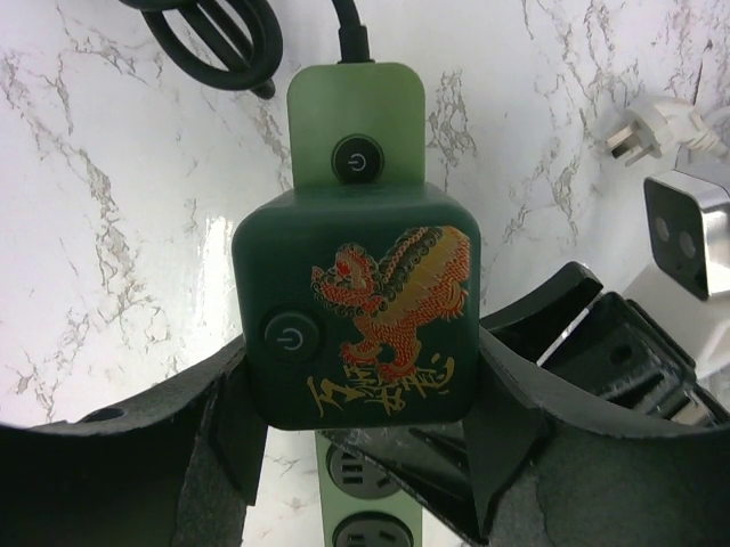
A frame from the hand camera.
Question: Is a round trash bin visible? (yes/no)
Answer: no

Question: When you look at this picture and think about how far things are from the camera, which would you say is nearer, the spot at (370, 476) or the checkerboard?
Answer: not visible

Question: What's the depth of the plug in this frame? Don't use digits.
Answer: two hundred thirty-seven millimetres

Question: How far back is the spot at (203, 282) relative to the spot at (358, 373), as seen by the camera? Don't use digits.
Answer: one hundred forty-five millimetres

